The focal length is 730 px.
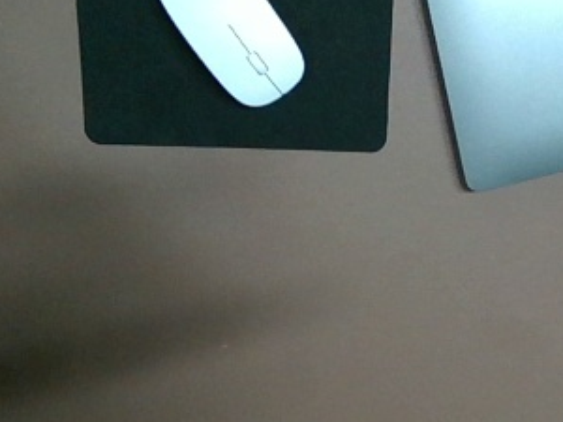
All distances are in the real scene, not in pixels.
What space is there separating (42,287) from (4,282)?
0.026 m

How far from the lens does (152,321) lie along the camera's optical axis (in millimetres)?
556

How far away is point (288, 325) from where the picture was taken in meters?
0.551

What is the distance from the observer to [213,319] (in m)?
0.553

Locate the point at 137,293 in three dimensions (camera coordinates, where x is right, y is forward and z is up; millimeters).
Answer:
(-103, 550, -61)

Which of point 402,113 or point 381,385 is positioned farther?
point 381,385

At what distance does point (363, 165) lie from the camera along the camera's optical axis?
1.684 ft

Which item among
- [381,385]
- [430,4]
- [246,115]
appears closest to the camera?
[430,4]

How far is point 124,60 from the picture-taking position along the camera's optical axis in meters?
0.503

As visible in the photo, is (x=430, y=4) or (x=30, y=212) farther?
(x=30, y=212)

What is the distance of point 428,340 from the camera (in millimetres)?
548

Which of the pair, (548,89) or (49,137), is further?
(49,137)

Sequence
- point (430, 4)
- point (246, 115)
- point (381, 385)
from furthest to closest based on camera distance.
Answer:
point (381, 385)
point (246, 115)
point (430, 4)

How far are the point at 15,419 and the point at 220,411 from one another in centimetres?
15.5

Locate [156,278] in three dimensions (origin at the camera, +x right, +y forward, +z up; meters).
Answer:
(-0.089, 0.546, -0.050)

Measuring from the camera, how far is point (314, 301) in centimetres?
54.4

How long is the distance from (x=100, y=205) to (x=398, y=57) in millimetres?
232

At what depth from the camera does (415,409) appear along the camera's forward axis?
22.28 inches

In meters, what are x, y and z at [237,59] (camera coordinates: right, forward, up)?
(-0.027, 0.476, 0.097)

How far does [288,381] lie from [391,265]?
123mm

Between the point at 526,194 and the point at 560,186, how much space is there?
0.025 m

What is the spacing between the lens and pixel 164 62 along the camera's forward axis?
502 millimetres

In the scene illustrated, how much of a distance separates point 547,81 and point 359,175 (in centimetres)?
14.5
